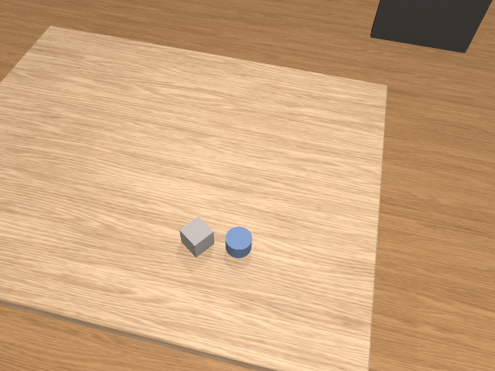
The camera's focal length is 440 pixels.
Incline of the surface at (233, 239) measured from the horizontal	0°
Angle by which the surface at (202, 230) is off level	0°
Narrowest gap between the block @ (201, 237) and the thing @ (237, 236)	1.8 cm
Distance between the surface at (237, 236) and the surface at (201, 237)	5.6 cm
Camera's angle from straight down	37°
